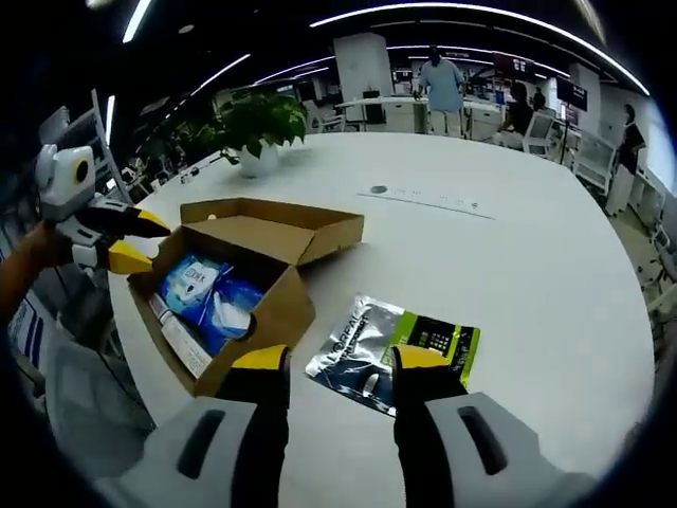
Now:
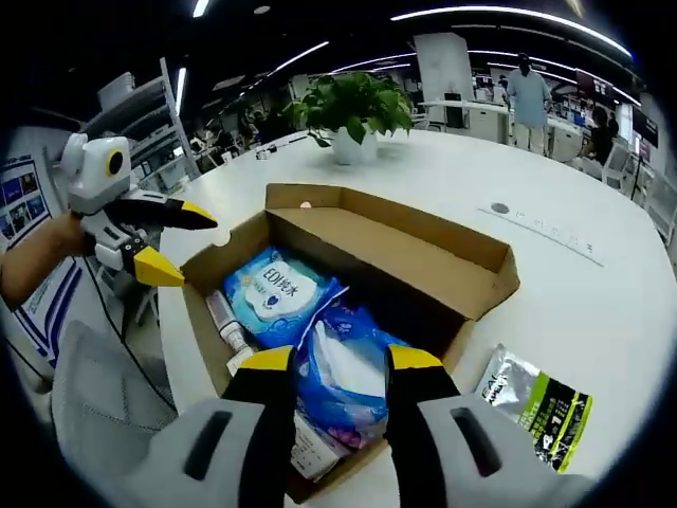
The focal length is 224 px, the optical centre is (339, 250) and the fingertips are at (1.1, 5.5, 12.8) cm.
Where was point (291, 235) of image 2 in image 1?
[200, 241]
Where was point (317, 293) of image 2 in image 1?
[216, 275]
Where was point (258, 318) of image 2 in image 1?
[182, 303]
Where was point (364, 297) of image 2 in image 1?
[245, 272]
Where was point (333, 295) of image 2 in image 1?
[223, 273]
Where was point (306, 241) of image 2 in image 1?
[210, 243]
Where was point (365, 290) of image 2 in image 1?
[246, 268]
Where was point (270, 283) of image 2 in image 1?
[189, 278]
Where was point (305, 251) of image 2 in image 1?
[210, 250]
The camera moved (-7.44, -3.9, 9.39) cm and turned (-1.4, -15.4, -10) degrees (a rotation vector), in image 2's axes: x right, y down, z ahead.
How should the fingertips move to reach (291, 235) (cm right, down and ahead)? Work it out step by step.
In image 1: (200, 241)
Lens distortion: too large to triangulate
Estimated depth ~ 27.4 cm
Right of the camera = (x - centre x) * depth / focal length = (291 - 339) * 27.4 / 224 = -5.9 cm
Down from the camera = (y - centre y) * depth / focal length = (235 - 250) * 27.4 / 224 = -1.8 cm
Offset = (right, down, depth) - fingertips = (-5.9, -1.8, 27.4) - (1.1, 5.5, 12.8) = (-7.0, -7.3, 14.6) cm
Between the fingers? no
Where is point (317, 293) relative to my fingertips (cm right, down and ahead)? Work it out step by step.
In image 1: (216, 275)
Lens distortion: large, but it mostly cancels out here
With the camera's turn undone = (216, 275) rotated by (1.4, 15.4, 10) degrees = (284, 253)
Parallax in y = 253 - 293 = -40 px
Pixels from centre = 253 - 250 = 3 px
Depth = (focal length * move down - pixels from centre * move ahead) / parallax = (224 * (-3.9) - 3 * 9.39) / (-40) = (-873.6 - 28.17) / (-40) = -901.77 / (-40) = 22.5 cm
Right of the camera ~ -2.2 cm
Down from the camera ~ 4.5 cm
Offset = (right, down, depth) - fingertips = (-2.2, 4.5, 22.5) - (1.1, 5.5, 12.8) = (-3.3, -1.0, 9.7) cm
Between the fingers? no
